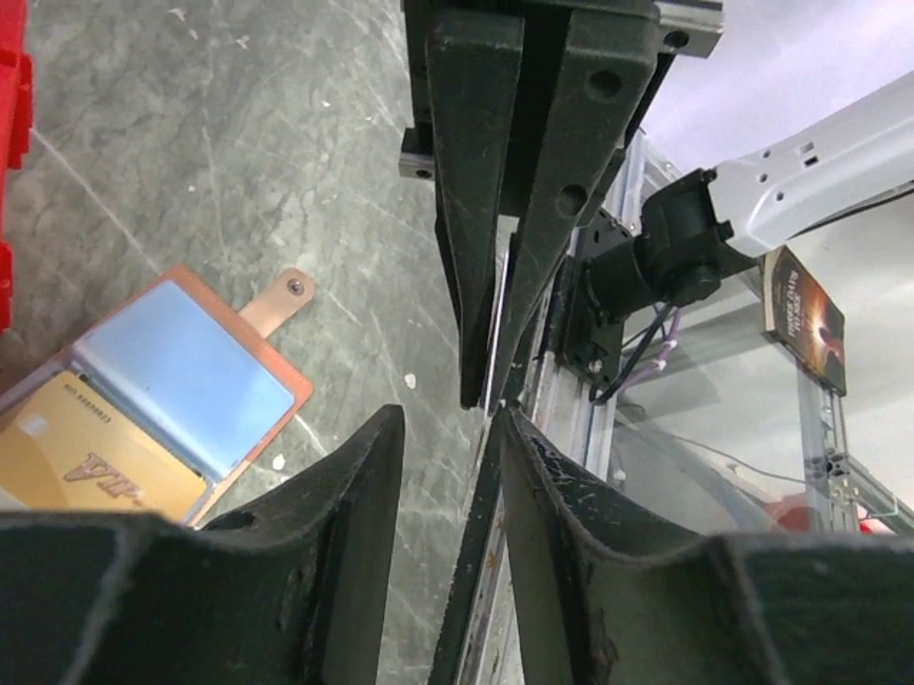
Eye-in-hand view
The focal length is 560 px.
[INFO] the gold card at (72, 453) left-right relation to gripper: left
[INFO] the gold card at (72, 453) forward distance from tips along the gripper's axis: 37 mm
